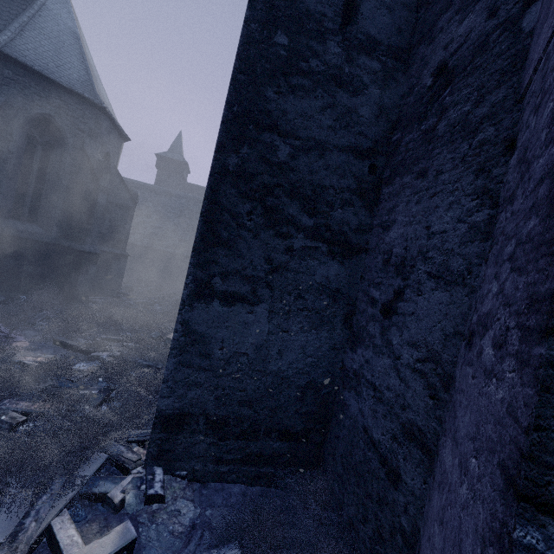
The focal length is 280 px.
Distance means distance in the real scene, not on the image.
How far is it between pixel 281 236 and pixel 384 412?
2455 mm

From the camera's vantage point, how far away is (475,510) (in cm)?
116

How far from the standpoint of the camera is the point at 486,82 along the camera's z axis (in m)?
2.59

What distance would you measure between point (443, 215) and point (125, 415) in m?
5.05

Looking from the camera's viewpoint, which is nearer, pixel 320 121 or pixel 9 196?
pixel 320 121

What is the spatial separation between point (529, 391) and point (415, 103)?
400cm

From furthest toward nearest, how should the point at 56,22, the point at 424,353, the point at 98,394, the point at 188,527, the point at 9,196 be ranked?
the point at 56,22 → the point at 9,196 → the point at 98,394 → the point at 188,527 → the point at 424,353

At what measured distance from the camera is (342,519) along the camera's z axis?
3.08 meters

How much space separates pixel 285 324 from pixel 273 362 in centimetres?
56

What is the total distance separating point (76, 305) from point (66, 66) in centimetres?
831

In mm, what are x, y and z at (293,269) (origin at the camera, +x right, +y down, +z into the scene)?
(238, -104, 3902)

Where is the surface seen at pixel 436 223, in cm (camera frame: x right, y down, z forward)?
(163, -54, 283)

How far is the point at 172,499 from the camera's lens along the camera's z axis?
11.0 ft

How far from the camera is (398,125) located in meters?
4.02

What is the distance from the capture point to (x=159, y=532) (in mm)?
2945

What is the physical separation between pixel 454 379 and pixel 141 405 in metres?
4.52

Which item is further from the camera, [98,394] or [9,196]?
[9,196]

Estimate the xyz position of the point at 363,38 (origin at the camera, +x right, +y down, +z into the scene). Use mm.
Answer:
(1246, -3450, 4008)

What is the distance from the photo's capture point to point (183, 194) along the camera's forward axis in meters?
28.6

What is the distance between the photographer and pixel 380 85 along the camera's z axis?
408cm

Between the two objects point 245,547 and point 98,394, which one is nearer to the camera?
point 245,547

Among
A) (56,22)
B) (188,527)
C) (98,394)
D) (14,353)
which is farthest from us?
(56,22)

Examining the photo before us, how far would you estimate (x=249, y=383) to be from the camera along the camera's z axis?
382 centimetres
